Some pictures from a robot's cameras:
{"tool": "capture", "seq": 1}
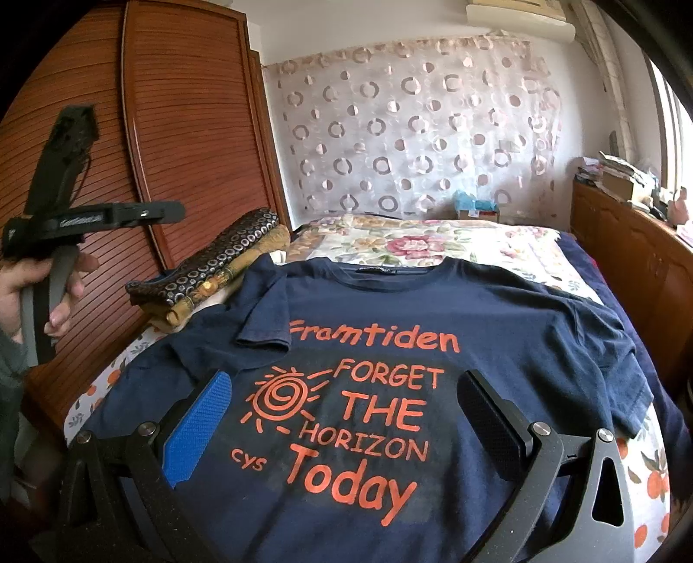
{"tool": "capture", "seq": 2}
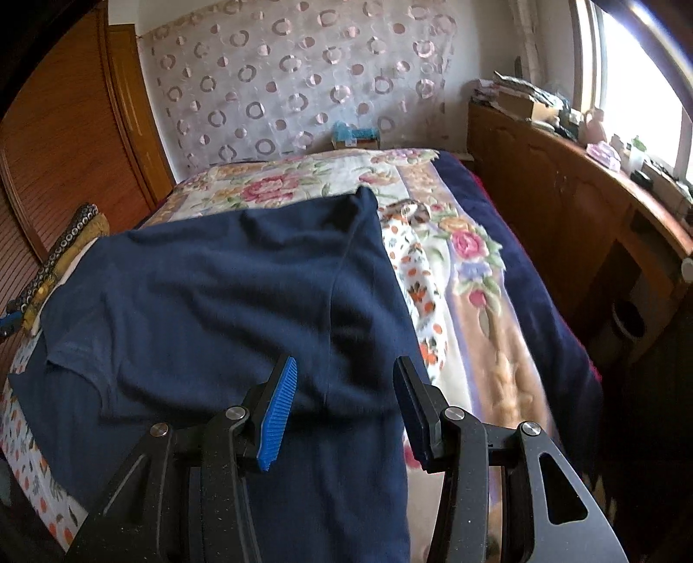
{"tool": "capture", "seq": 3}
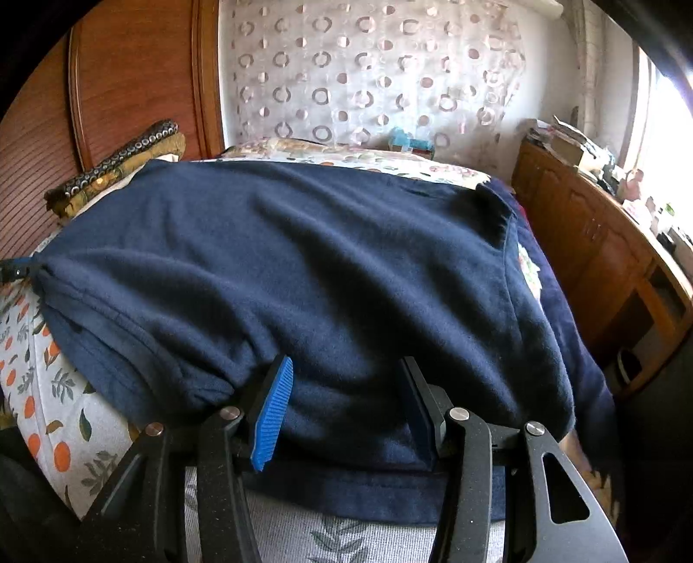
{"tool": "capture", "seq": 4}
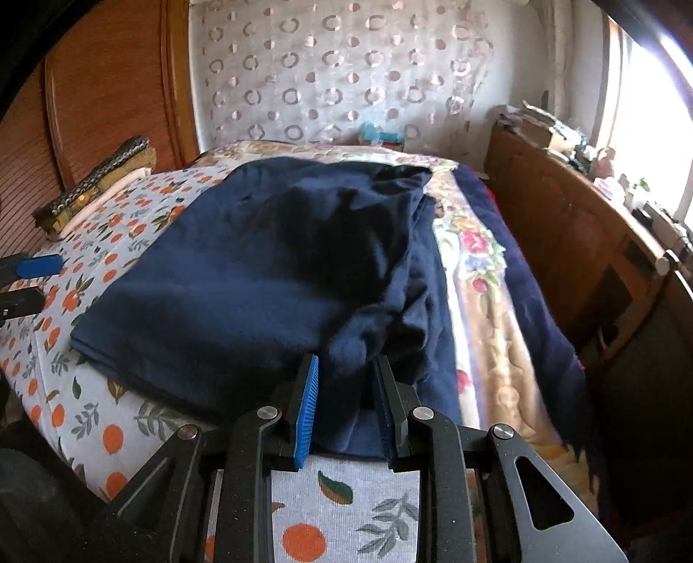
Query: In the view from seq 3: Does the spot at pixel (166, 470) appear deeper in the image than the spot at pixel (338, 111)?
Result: no
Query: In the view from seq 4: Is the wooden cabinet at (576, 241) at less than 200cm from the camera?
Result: yes
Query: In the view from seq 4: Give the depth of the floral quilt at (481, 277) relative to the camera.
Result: 64.5cm
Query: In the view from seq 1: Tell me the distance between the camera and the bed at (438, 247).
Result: 108.0cm
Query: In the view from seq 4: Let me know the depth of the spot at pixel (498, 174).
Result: 160.5cm
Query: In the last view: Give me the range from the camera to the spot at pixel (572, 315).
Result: 95.0cm
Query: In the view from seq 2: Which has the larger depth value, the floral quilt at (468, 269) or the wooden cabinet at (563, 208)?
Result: the wooden cabinet
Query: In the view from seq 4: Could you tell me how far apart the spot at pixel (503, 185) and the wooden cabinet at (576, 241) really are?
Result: 82.7cm
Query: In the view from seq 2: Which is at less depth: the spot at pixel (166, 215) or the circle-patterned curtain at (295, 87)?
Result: the spot at pixel (166, 215)
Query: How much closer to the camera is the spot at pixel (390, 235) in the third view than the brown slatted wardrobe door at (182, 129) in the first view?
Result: 54.0cm
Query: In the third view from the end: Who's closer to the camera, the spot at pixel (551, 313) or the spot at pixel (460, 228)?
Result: the spot at pixel (551, 313)
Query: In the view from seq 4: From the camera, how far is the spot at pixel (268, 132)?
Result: 181.3cm
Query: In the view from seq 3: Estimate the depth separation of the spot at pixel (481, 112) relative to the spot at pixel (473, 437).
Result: 137.4cm
